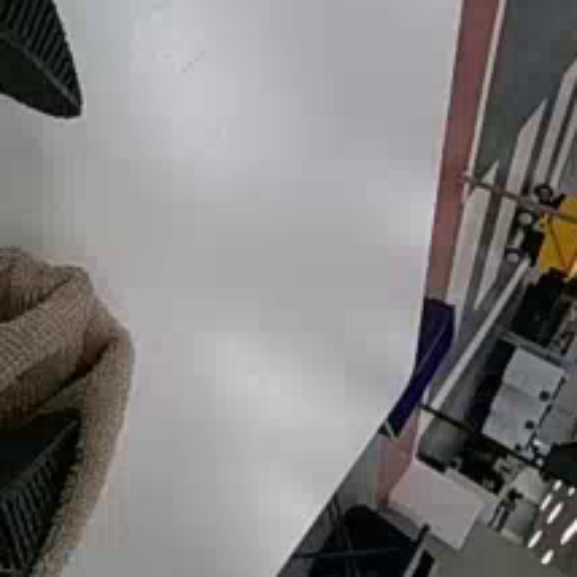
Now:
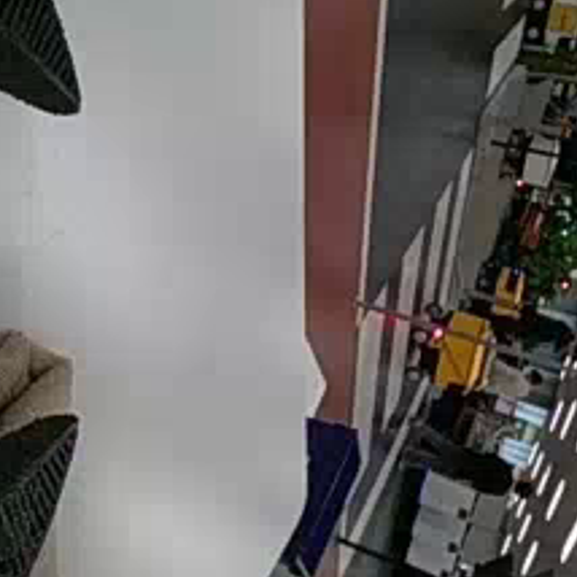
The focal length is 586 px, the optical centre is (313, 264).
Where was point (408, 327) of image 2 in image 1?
[514, 208]
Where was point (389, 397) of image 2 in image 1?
[485, 277]
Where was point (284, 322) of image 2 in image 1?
[416, 191]
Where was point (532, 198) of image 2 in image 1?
out of view
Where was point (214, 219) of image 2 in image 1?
[361, 63]
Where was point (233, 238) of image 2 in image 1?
[378, 89]
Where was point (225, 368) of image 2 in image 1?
[354, 235]
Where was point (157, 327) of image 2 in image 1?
[293, 185]
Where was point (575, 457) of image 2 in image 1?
out of view
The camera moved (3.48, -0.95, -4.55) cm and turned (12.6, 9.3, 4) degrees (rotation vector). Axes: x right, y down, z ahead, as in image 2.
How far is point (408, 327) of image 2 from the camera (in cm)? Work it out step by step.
Match in image 1: (514, 208)
Lens distortion: small
With the camera's turn undone = (514, 208) rotated by (-12.6, -9.3, -4) degrees = (413, 327)
Parallax in x = 413 - 408 = 5 px, too small to triangulate
Depth: about 530.4 cm
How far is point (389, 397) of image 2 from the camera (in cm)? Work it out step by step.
Match in image 1: (485, 277)
Lens distortion: small
With the camera's turn undone = (485, 277) rotated by (-12.6, -9.3, -4) degrees = (393, 397)
Parallax in x = 393 - 389 = 4 px, too small to triangulate
Depth: about 535.7 cm
